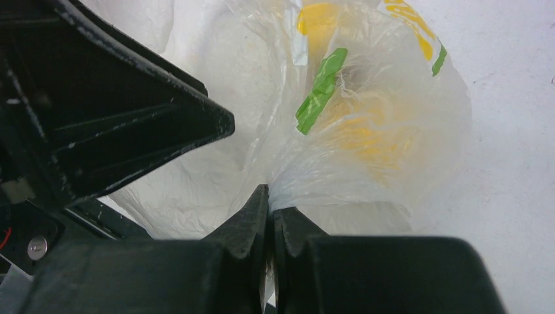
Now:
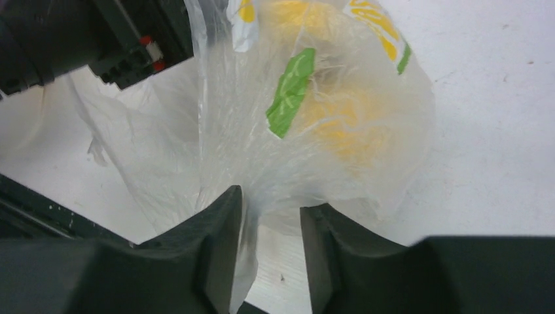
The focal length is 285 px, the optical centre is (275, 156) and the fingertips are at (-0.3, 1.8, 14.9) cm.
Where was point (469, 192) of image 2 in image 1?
[509, 200]
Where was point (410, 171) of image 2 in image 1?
[444, 175]
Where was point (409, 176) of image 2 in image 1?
[442, 181]
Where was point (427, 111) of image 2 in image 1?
[462, 114]
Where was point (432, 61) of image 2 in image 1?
[470, 62]
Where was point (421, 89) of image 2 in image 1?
[456, 91]
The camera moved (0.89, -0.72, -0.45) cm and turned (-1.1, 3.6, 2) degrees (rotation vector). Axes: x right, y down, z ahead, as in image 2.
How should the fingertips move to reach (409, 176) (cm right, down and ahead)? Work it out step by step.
Same point in image 1: (442, 181)
Lens distortion: small, but the point shifts too little to triangulate reliably
Depth by eye ≈ 28.0 cm
Right of the camera = (x - centre x) × depth / focal length = (409 - 275) × 28.0 / 285 = 13.2 cm
Down from the camera = (y - centre y) × depth / focal length = (176 - 156) × 28.0 / 285 = 2.0 cm
From the fingertips = (right, down, depth) - fingertips = (13.2, 2.0, 28.0) - (-0.3, 1.8, 14.9) = (13.5, 0.2, 13.1) cm
Would closing now pinch that exact spot? no
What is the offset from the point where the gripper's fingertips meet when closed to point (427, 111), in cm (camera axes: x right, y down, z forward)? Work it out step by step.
Same point in image 1: (462, 114)
Lens distortion: small, but the point shifts too little to triangulate reliably
Depth by eye ≈ 28.7 cm
Right of the camera = (x - centre x) × depth / focal length = (427 - 275) × 28.7 / 285 = 15.3 cm
Down from the camera = (y - centre y) × depth / focal length = (111 - 156) × 28.7 / 285 = -4.5 cm
From the fingertips = (right, down, depth) - fingertips = (15.3, -4.5, 28.7) - (-0.3, 1.8, 14.9) = (15.6, -6.3, 13.8) cm
Would closing now pinch that exact spot? no
